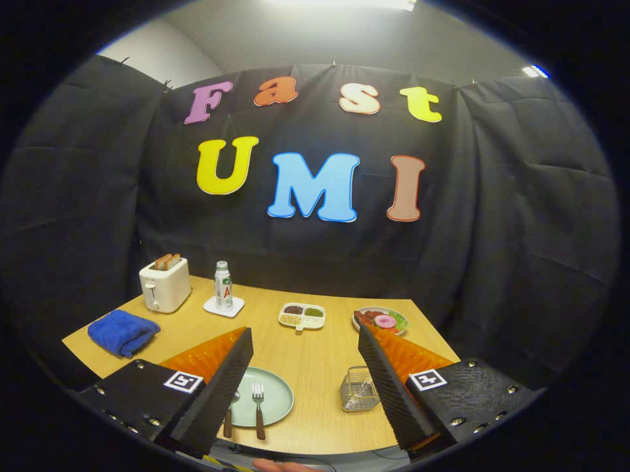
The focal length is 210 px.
[request] How much is the distance from the surface at column 474, row 278 to the surface at column 281, row 279?
[reply] 83.9 cm
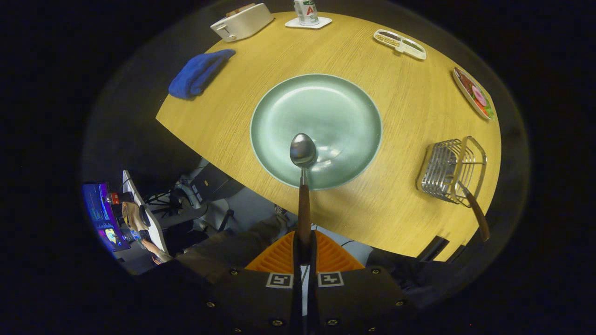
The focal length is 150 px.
[request] How much is the distance from the surface at column 213, row 224 to the surface at column 223, row 151?
[reply] 140.0 cm
